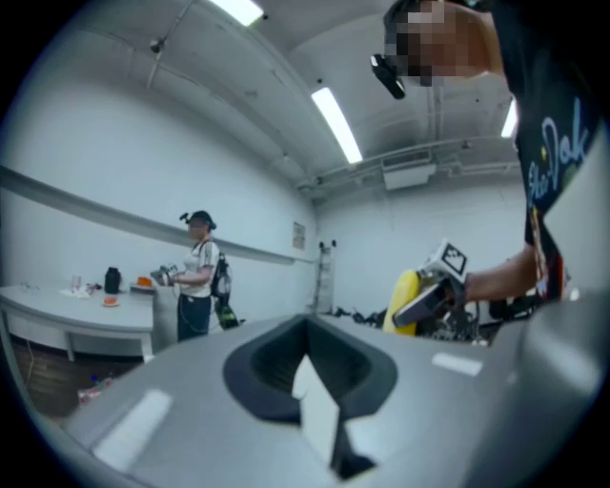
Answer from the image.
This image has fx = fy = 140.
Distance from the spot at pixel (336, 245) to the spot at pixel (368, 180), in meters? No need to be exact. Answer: Somewhere around 1.78 meters.
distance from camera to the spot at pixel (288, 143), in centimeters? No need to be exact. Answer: Roughly 225 centimeters from the viewpoint.
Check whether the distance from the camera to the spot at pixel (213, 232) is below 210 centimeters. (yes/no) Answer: Yes
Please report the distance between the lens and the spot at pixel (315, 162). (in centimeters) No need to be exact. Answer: That's 276 centimeters.
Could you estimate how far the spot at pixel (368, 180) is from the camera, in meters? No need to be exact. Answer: Around 3.20 meters.
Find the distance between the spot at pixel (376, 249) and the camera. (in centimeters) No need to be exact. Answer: It's 285 centimeters away.
